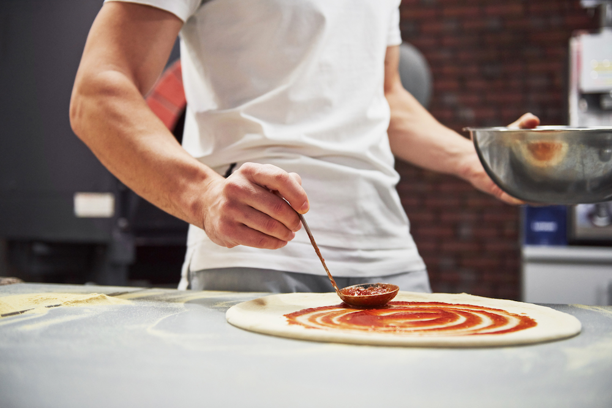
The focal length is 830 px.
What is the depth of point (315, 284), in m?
1.018
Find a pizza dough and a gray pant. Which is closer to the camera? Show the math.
Pizza dough: pixel (404, 321), depth: about 81.7 cm
Gray pant: pixel (294, 281), depth: about 100.3 cm
Comparison: 81.7 < 100.3
Closer to the camera: pizza dough
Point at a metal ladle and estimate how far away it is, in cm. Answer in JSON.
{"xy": [357, 298], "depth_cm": 87.9}
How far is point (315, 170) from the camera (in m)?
1.013
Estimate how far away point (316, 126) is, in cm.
101.3
